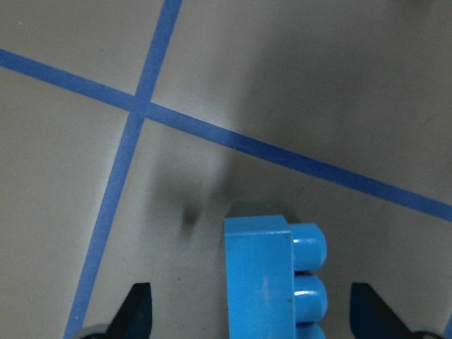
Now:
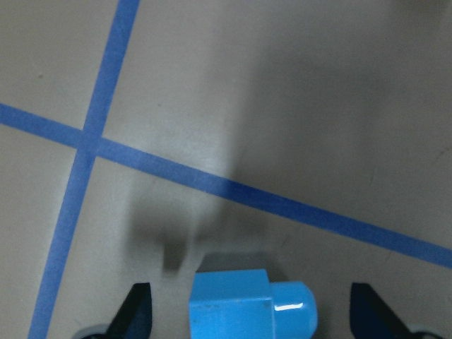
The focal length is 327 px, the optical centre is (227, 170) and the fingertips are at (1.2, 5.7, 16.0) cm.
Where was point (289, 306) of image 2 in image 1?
[304, 240]
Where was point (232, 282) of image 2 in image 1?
[257, 223]
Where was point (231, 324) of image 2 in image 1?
[258, 252]
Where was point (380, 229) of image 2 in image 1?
[378, 182]
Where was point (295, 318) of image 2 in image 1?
[309, 249]
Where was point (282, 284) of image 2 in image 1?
[297, 224]
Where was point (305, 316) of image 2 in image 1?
[317, 248]
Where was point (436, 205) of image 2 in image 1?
[423, 161]
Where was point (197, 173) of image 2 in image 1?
[228, 133]
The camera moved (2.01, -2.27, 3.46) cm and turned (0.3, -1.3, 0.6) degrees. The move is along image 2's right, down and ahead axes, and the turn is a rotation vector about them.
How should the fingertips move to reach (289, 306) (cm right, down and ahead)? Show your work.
Same point in image 1: (304, 240)
Lens distortion: small
Without the rotation = (304, 240) rotated by (-0.3, 1.3, -0.6) degrees = (313, 241)
Disparity in y = 241 − 306 = -65 px
Pixels from centre = 241 − 170 = 71 px
Depth = (focal length × move down − pixels from centre × move ahead) / disparity = (327 × (-2.27) − 71 × 3.46) / (-65) = (-742.29 − 245.66) / (-65) = -987.95 / (-65) = 15.2 cm
Right of the camera = (x − centre x) × depth / focal length = (289 − 227) × 15.2 / 327 = 2.9 cm
Down from the camera = (y − centre y) × depth / focal length = (306 − 170) × 15.2 / 327 = 6.3 cm
Offset = (right, down, depth) − fingertips = (2.9, 6.3, 15.2) − (1.2, 5.7, 16.0) = (1.7, 0.6, -0.8) cm
If I closed now, would that point be between the fingertips? yes
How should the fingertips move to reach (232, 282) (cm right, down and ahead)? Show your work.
Same point in image 1: (257, 223)
Lens distortion: small
Without the rotation = (257, 223) rotated by (-0.3, 1.3, -0.6) degrees = (265, 225)
Disparity in y = 225 − 282 = -57 px
Pixels from centre = 225 − 170 = 55 px
Depth = (focal length × move down − pixels from centre × move ahead) / disparity = (327 × (-2.27) − 55 × 3.46) / (-57) = (-742.29 − 190.3) / (-57) = -932.59 / (-57) = 16.4 cm
Right of the camera = (x − centre x) × depth / focal length = (232 − 227) × 16.4 / 327 = 0.3 cm
Down from the camera = (y − centre y) × depth / focal length = (282 − 170) × 16.4 / 327 = 5.6 cm
Offset = (right, down, depth) − fingertips = (0.3, 5.6, 16.4) − (1.2, 5.7, 16.0) = (-0.9, -0.1, 0.4) cm
If I closed now, would that point be between the fingertips? yes
